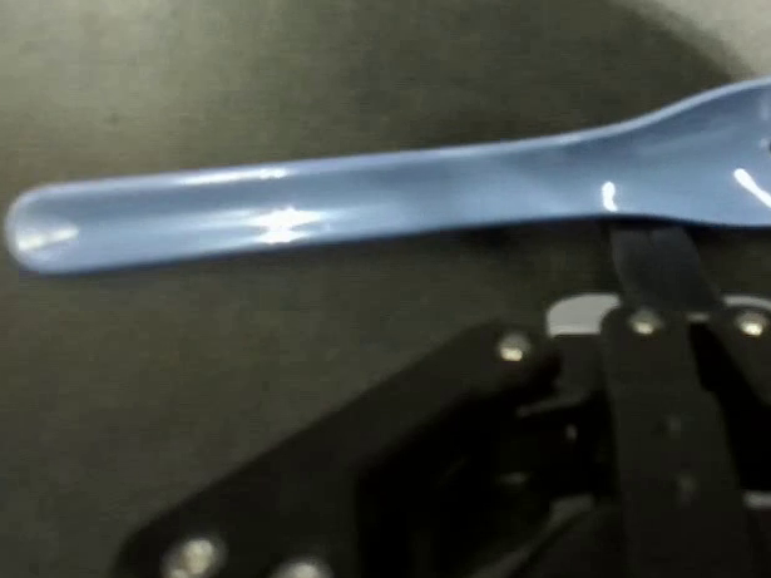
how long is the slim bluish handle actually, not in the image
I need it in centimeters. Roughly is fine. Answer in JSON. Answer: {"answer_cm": 12}
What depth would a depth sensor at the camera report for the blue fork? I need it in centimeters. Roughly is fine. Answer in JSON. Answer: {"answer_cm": 17}
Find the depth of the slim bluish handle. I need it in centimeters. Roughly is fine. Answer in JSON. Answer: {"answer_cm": 18}
